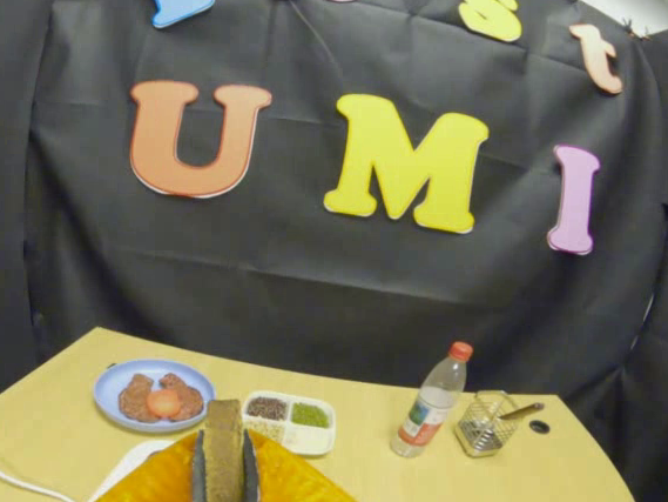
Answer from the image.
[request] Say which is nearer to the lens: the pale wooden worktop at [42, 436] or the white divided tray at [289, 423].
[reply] the pale wooden worktop
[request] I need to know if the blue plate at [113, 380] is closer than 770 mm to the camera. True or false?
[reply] true
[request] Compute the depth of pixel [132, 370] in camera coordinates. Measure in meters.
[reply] 0.574 m
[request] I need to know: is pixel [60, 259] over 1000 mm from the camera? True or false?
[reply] false
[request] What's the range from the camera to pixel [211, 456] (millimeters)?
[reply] 99 mm
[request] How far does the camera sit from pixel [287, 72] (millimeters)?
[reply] 782 mm
